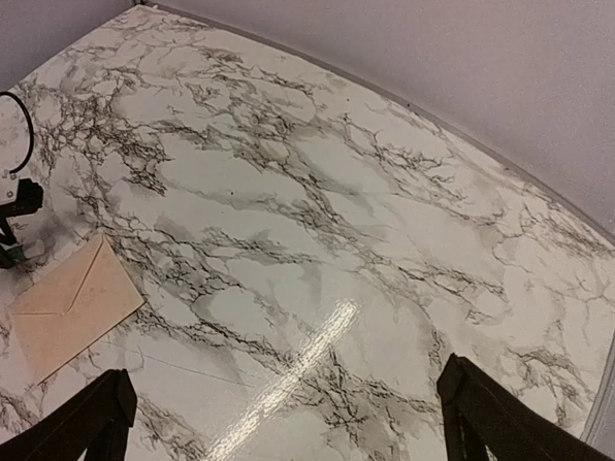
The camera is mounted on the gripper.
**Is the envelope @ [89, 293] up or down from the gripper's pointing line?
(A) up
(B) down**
(B)

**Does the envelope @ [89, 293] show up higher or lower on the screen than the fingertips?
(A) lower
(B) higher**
(B)

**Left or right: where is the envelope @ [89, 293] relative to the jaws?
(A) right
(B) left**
(B)

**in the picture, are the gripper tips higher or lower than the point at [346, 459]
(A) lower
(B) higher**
(B)

